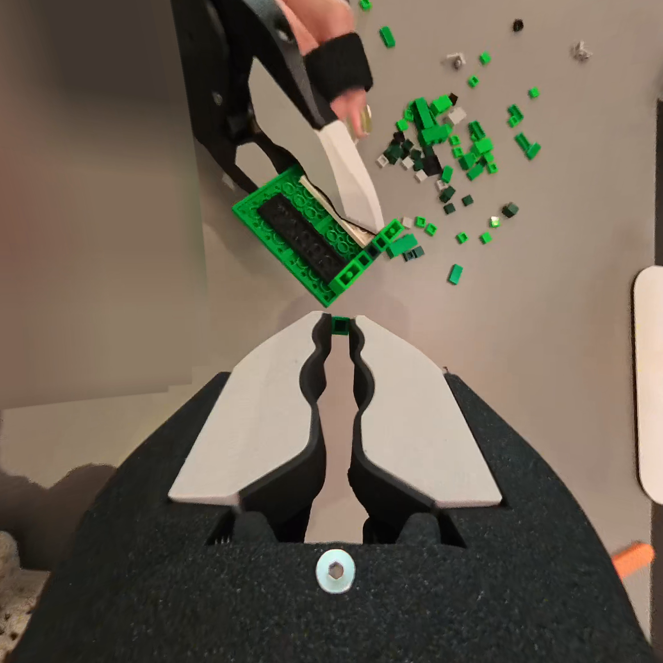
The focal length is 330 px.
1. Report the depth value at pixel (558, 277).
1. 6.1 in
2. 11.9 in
2. 11.9 in
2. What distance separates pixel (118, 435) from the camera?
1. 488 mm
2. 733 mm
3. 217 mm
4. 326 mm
3. 217 mm
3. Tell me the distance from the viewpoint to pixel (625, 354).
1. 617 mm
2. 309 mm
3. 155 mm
2. 309 mm
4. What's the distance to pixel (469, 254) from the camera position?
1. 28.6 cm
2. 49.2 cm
1. 28.6 cm
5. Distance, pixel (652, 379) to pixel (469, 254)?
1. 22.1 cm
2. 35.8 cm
1. 22.1 cm
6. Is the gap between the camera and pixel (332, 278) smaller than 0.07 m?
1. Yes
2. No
2. No
